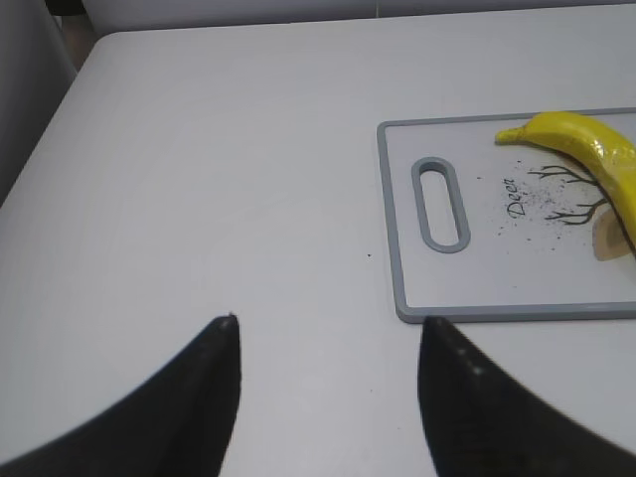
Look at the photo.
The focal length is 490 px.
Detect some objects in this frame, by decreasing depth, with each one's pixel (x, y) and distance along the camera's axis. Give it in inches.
- yellow banana: [603, 151], 16.7 in
- white cutting board: [530, 254], 15.7 in

